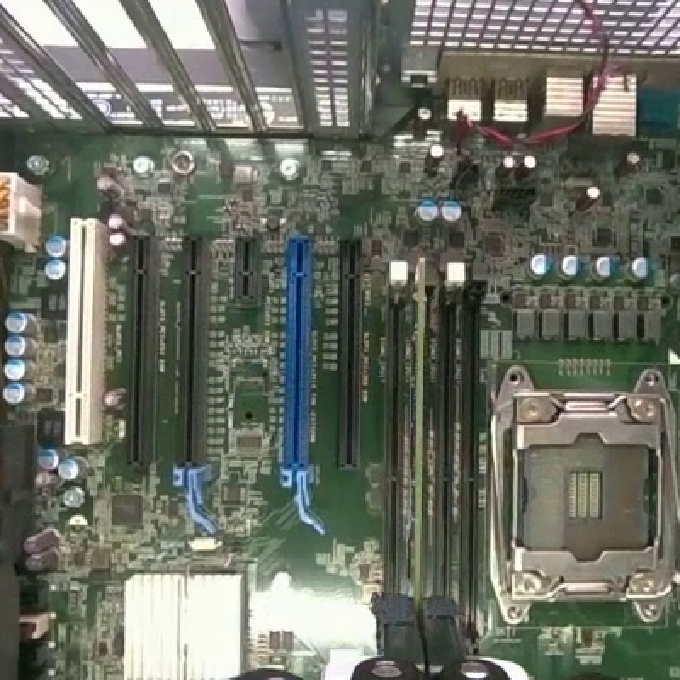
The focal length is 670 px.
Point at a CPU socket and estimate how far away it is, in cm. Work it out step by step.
Pixel: (585, 512)
Edges: (587, 392), (589, 600)
Size in pixels = sqrt((589 - 587)^2 + (600 - 392)^2) = 208 px
Actual size: about 8.3 cm
Depth = focal length * actual size / size in pixels = 670 * 8.3 / 208 = 26.7 cm
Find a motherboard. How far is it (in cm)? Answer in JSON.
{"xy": [322, 376], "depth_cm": 26.8}
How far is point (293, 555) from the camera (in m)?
0.27
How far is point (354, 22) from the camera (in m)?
0.18
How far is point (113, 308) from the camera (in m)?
0.27
